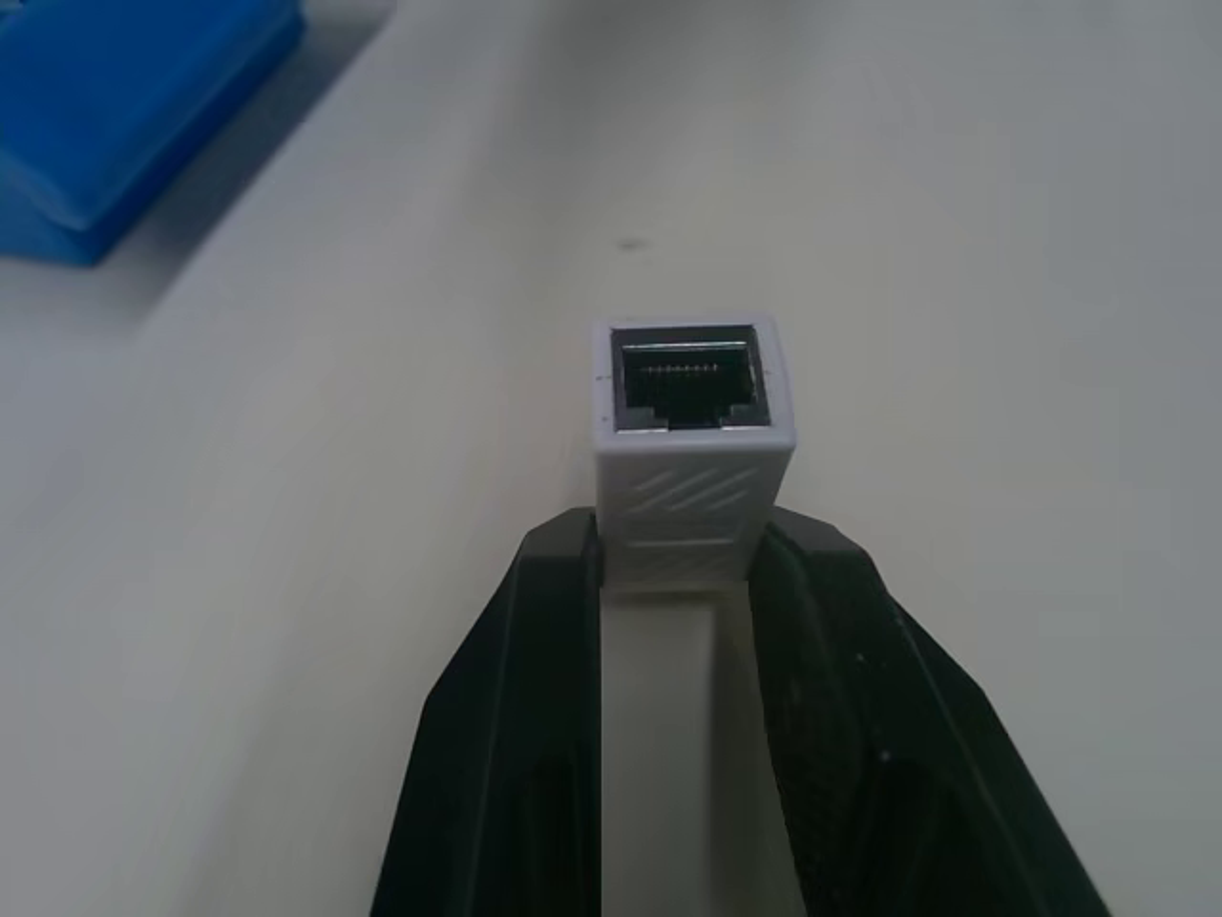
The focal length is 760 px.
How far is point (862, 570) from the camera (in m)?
0.076
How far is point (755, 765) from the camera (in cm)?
9.1
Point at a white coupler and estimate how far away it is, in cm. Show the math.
Pixel: (690, 446)
Edge pixels: (597, 457), (793, 453)
Span in pixels = √((793 − 597)² + (457 − 453)²) = 196 px
Physical span ≈ 2.0 cm
Depth = focal length × physical span / span in pixels = 760 × 2.0 / 196 = 7.8 cm
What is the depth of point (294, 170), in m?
0.176
